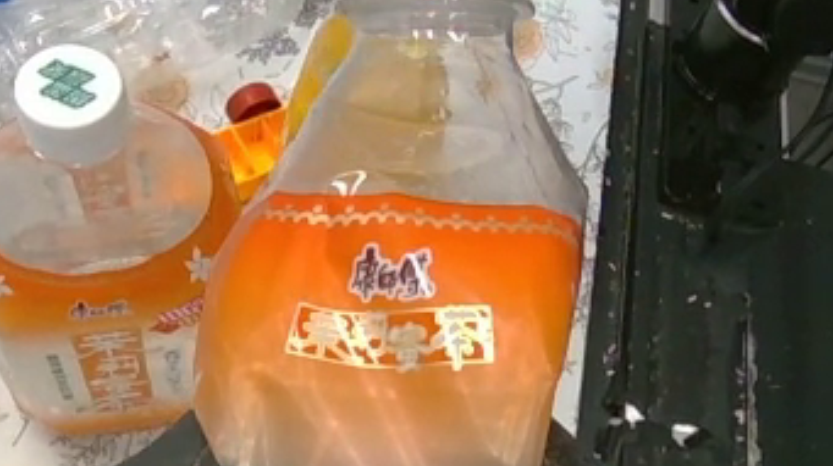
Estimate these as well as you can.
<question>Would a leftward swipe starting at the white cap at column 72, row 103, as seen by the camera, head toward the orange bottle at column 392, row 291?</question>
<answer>No</answer>
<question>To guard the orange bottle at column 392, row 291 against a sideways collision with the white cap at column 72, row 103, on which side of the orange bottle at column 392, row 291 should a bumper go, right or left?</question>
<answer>Left</answer>
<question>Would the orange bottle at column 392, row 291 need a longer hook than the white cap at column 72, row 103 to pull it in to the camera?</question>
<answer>No</answer>
